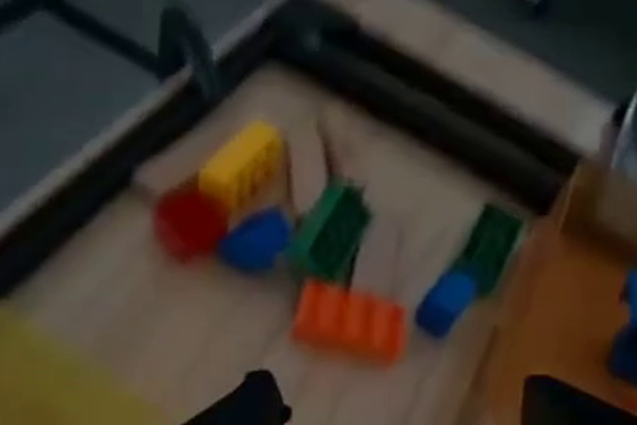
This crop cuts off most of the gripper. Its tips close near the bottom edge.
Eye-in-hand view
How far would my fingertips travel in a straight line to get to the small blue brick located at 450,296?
26.4 cm
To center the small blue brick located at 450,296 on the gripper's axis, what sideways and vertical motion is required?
4.6 cm right / 6.8 cm down
